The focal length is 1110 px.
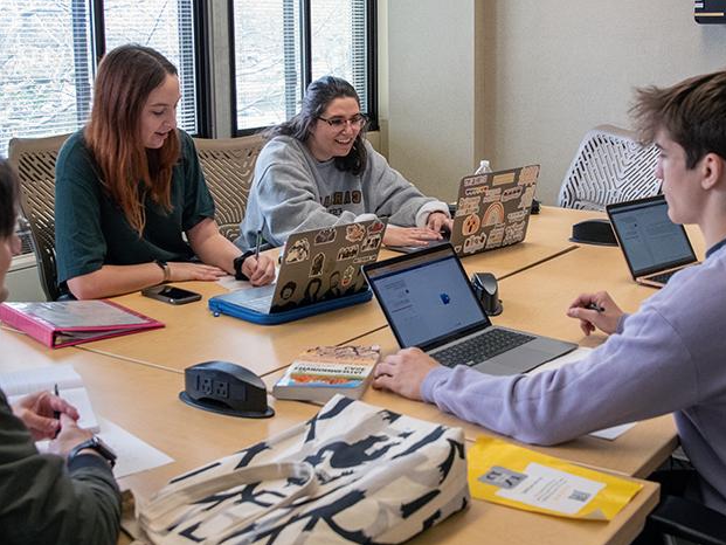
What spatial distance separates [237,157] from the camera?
4.14m

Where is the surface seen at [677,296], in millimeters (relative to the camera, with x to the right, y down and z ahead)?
(472, 36, 1641)

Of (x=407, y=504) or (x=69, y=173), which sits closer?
(x=407, y=504)

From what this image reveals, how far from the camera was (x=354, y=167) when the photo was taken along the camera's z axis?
3711mm

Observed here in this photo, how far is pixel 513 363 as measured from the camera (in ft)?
7.15

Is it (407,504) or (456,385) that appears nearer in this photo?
(407,504)

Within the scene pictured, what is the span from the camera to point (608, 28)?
17.1ft

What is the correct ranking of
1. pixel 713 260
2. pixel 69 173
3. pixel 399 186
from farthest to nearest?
pixel 399 186 → pixel 69 173 → pixel 713 260

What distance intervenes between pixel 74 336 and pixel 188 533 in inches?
42.3

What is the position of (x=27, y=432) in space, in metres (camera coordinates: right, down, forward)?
(-0.41, 0.19, 1.38)

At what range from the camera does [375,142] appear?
6.09 meters

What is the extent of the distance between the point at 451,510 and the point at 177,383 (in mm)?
792

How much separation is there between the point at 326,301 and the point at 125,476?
1023mm

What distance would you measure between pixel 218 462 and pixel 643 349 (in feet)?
2.12

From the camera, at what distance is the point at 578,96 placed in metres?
5.38

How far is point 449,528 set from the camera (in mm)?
1465

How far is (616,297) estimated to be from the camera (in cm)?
281

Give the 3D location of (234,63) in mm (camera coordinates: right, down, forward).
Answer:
(-602, -980, 5234)

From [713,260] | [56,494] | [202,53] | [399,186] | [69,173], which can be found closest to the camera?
[56,494]

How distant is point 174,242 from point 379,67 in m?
3.02

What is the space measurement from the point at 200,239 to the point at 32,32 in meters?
1.51

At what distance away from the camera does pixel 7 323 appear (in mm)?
2478

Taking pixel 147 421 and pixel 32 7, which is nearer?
pixel 147 421
